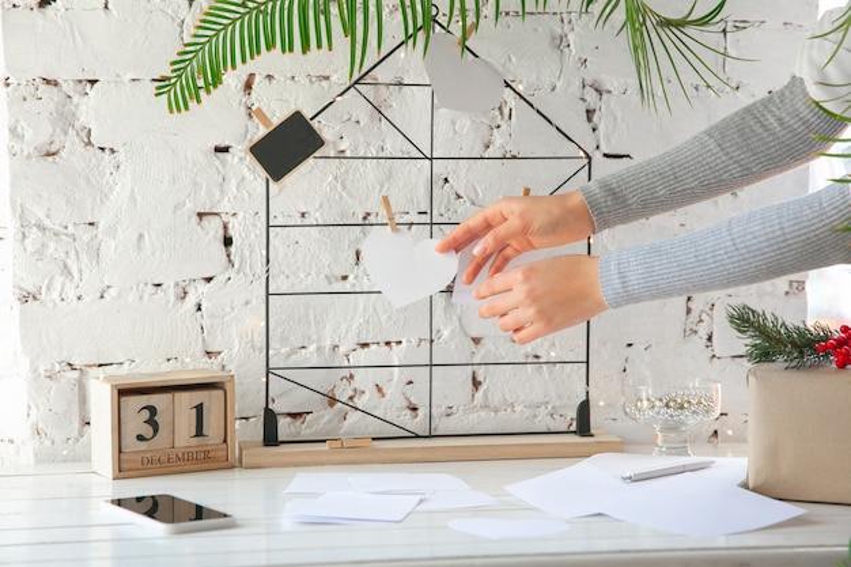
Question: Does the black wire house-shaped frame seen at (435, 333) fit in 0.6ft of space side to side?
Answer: No

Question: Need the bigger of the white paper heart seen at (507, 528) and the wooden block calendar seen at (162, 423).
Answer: wooden block calendar

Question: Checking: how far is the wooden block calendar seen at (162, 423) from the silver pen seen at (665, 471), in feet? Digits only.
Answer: 1.9

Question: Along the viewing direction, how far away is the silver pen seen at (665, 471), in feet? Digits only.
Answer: 5.8

